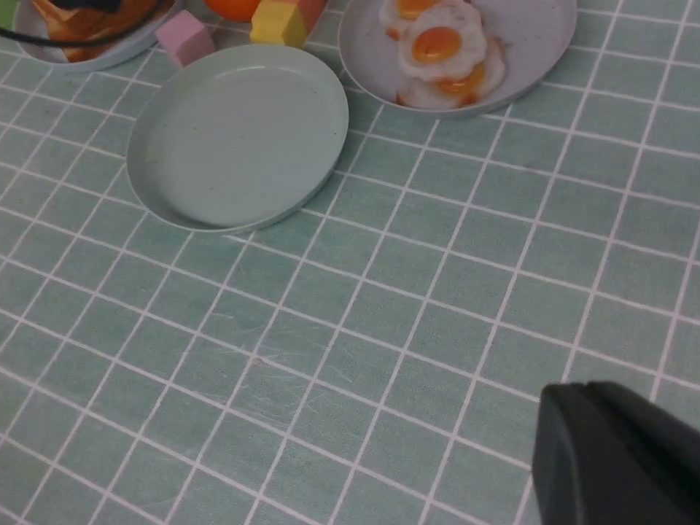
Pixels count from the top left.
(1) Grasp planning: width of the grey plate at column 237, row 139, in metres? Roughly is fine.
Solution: My estimate is 0.18 m.
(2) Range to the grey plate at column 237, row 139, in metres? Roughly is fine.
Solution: Somewhere near 0.55 m.
